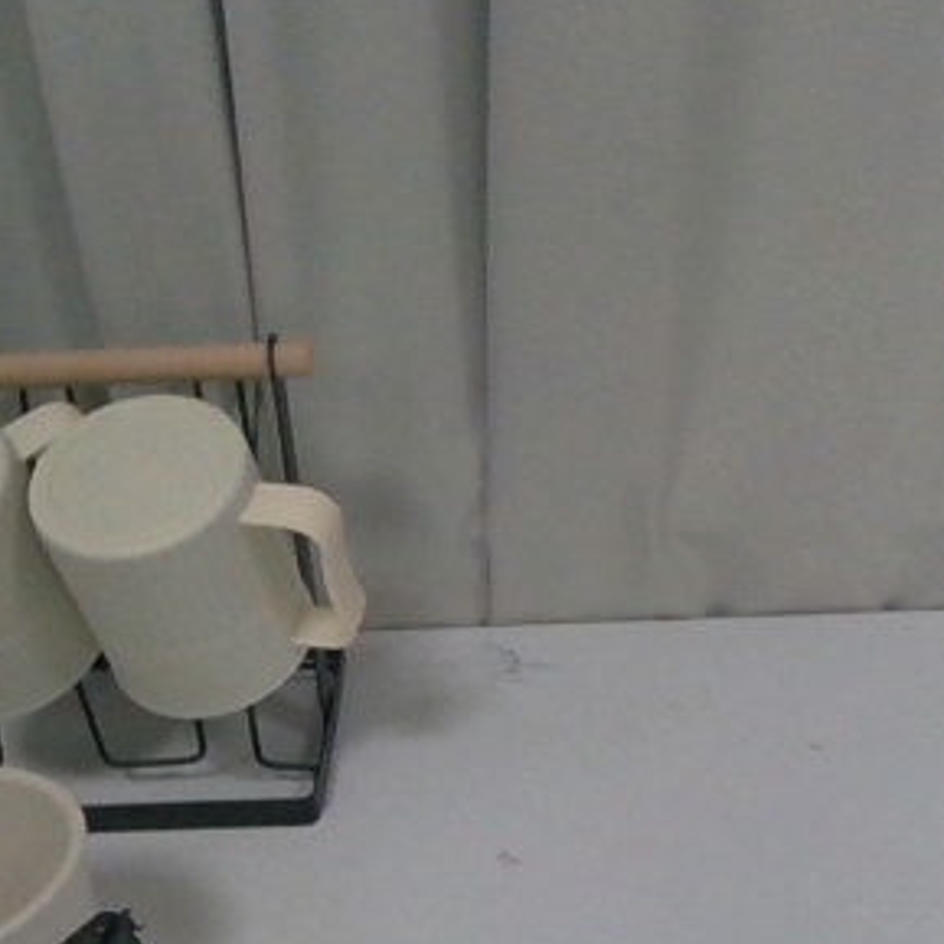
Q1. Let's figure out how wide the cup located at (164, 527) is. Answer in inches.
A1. Close to 3.4 inches.

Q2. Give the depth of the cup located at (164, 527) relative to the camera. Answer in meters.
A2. Depth: 0.424 meters.

